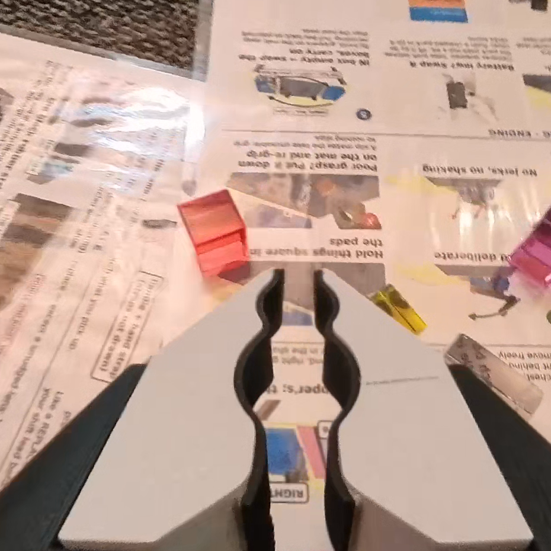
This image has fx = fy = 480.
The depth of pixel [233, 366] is 0.094 metres.
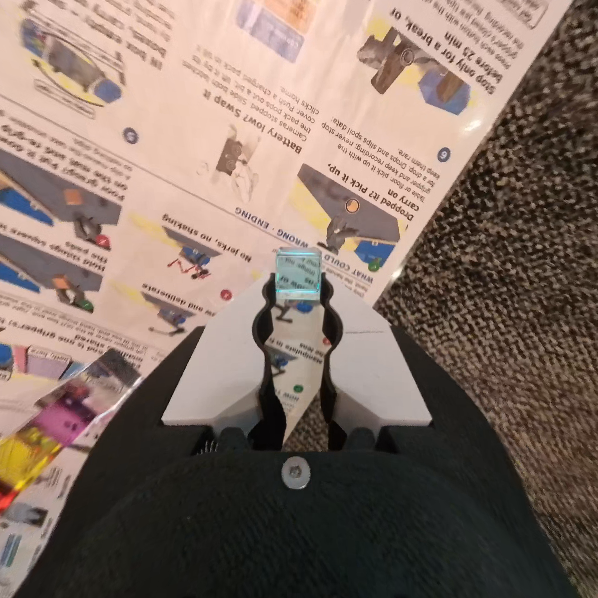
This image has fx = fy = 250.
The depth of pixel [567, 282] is 0.198 metres.
